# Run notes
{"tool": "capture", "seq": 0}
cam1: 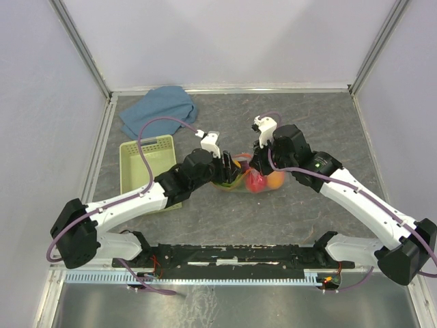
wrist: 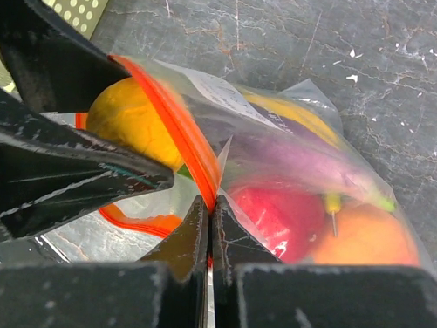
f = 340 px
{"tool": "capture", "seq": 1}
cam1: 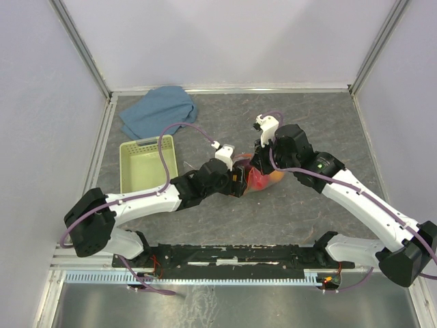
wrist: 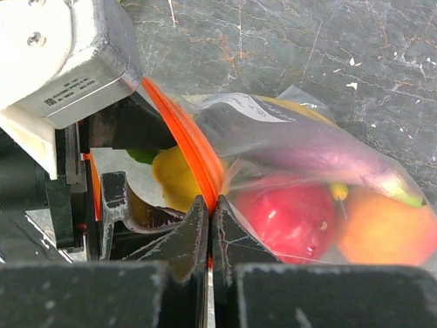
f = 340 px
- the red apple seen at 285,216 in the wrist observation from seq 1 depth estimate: 24.7 cm.
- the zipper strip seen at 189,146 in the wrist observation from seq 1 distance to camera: 13.4 cm.
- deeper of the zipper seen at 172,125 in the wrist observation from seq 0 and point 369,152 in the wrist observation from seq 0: Point 369,152 in the wrist observation from seq 0.
